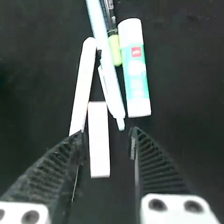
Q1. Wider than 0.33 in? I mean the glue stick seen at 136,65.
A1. Yes.

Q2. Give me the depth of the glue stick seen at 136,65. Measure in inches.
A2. ~7.1 in.

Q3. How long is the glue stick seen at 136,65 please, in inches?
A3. ~3.3 in.

